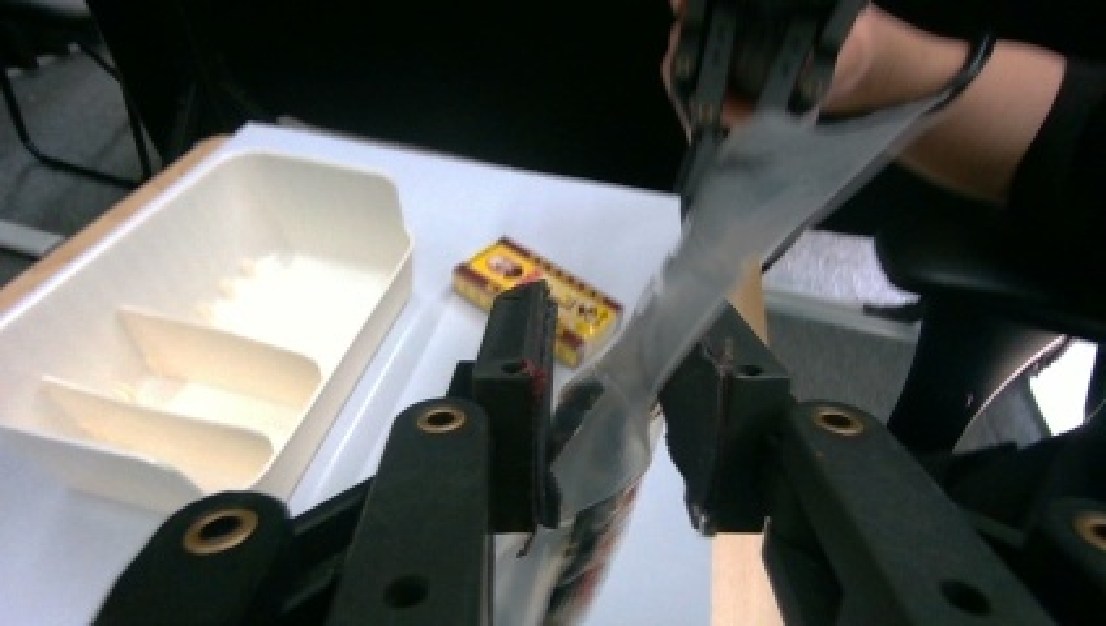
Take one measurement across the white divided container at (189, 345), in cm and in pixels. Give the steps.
True size ≈ 16.1 cm
Edge pixels: (91, 249), (344, 401)
Size in pixels = √((344 − 91)² + (401 − 249)²) = 295 px
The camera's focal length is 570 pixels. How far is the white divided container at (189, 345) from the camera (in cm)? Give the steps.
Depth = focal length × true size ÷ size in pixels = 570 × 16.1 ÷ 295 = 31.1 cm
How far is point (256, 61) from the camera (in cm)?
138.7
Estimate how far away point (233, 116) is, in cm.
140.8
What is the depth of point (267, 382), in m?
0.34
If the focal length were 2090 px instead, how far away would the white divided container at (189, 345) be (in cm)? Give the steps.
Depth = focal length × true size ÷ size in pixels = 2090 × 16.1 ÷ 295 = 114.1 cm
